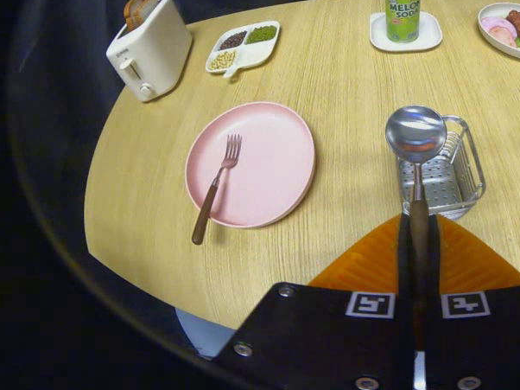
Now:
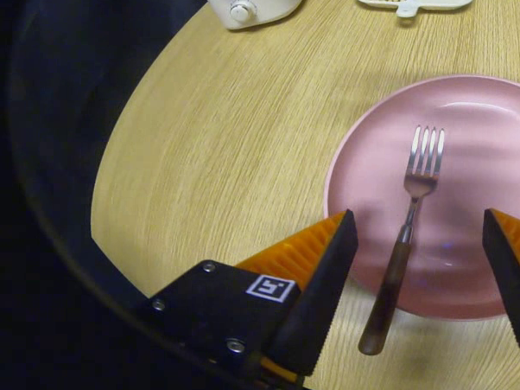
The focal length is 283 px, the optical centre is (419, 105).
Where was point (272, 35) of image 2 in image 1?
[166, 101]
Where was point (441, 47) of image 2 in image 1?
[249, 90]
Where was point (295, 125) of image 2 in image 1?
[180, 148]
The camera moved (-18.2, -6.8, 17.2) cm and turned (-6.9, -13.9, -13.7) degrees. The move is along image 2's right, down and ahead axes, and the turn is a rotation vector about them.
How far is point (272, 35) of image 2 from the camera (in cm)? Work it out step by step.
Same point in image 1: (166, 101)
Lens distortion: too large to triangulate
Estimated depth: about 30.2 cm
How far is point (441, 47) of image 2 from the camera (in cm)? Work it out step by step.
Same point in image 1: (249, 90)
Lens distortion: too large to triangulate
Estimated depth: about 27.9 cm
